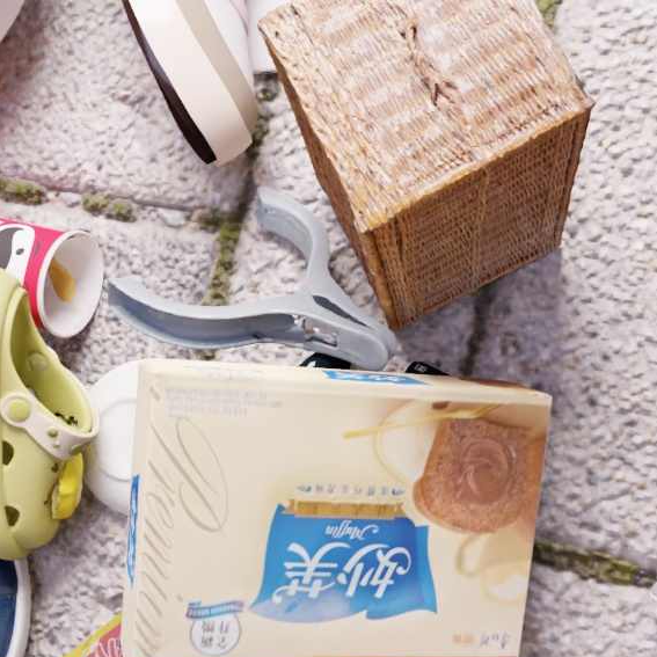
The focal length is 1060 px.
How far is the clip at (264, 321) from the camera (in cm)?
60.2
